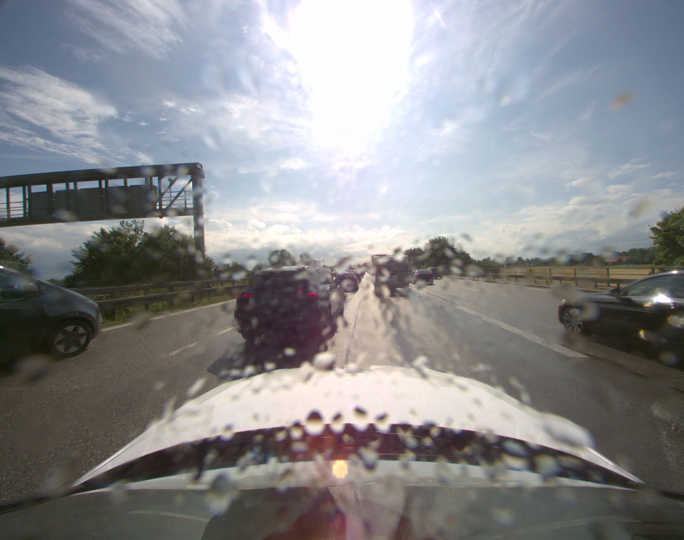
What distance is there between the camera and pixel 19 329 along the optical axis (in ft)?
13.5

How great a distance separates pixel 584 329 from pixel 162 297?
13.5m

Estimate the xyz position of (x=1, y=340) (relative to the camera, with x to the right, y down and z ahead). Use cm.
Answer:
(-535, 110, 397)

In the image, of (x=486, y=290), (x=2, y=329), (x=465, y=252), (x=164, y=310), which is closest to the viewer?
(x=2, y=329)

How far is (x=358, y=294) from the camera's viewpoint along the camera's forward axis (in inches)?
620

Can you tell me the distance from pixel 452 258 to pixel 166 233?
185ft

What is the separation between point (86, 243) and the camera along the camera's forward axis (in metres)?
33.7

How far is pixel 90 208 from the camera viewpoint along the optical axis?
16304 millimetres

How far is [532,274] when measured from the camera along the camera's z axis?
2207 centimetres

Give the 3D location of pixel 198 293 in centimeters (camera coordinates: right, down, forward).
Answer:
(-739, 125, 1279)

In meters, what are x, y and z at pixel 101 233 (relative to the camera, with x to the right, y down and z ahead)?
(-32.31, -4.58, 33.67)

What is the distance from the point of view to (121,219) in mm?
15780

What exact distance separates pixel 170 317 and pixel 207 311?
55.2 inches

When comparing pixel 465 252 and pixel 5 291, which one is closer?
pixel 5 291

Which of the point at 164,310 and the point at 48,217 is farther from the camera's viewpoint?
the point at 48,217

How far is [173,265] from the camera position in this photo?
44.5 metres

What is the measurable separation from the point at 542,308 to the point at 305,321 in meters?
8.56

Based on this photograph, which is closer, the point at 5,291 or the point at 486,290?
the point at 5,291

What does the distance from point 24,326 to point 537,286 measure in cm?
2400

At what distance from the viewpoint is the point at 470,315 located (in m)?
7.85

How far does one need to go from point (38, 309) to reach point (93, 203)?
665 inches

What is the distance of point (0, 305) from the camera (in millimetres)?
3929

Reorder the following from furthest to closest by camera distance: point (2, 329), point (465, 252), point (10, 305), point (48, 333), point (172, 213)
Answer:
point (465, 252), point (172, 213), point (48, 333), point (10, 305), point (2, 329)
